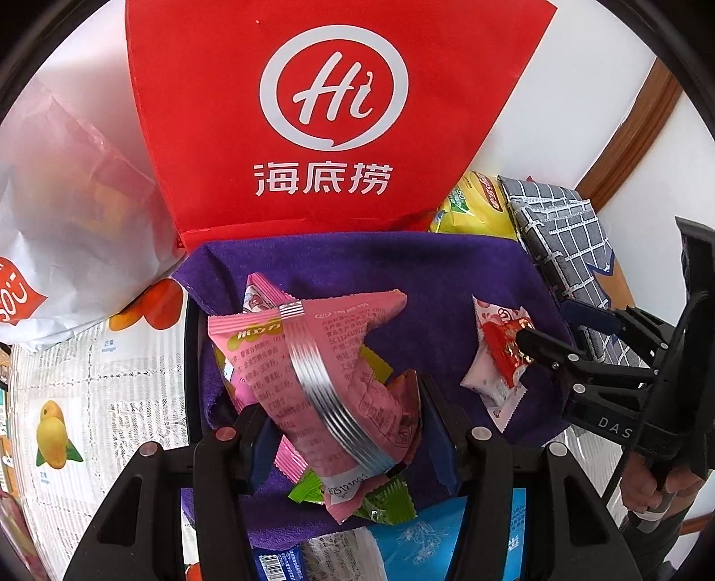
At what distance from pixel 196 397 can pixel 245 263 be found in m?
0.112

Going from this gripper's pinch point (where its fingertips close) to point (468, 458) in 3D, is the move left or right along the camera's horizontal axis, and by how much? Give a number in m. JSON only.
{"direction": "right", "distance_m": 0.035}

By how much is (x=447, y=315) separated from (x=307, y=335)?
7.07 inches

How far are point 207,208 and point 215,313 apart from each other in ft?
0.251

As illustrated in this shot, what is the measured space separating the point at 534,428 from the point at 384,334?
0.170 meters

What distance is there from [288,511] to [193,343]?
0.413 ft

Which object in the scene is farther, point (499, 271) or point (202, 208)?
point (499, 271)

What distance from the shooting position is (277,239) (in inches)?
8.11

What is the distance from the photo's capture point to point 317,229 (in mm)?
215

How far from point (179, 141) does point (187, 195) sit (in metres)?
0.044

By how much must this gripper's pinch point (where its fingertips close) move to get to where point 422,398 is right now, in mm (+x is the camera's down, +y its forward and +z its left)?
(-1, -32, -27)

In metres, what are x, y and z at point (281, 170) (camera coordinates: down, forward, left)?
(-0.091, 0.159, 0.046)

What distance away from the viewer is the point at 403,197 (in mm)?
203

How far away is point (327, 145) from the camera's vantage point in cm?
14.9

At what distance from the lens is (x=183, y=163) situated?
12.8 cm

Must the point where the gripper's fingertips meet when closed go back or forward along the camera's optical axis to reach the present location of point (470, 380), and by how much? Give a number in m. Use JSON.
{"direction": "forward", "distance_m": 0.055}

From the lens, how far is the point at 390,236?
231mm

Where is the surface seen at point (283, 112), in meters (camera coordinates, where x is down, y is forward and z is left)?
(-0.111, 0.121, 0.039)

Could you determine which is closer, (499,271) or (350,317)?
(350,317)

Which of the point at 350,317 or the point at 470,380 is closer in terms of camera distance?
the point at 350,317

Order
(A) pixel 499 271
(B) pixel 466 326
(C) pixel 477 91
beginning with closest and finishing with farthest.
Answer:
1. (C) pixel 477 91
2. (B) pixel 466 326
3. (A) pixel 499 271

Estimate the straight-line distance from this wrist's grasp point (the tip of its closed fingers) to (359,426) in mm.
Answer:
48

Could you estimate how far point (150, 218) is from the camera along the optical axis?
0.564 ft

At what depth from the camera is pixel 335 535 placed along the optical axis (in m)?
0.142

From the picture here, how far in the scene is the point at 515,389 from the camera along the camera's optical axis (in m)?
0.212

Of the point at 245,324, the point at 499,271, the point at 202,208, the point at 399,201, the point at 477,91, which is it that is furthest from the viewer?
the point at 499,271

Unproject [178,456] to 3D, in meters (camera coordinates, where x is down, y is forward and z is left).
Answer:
(0.045, 0.064, 0.054)
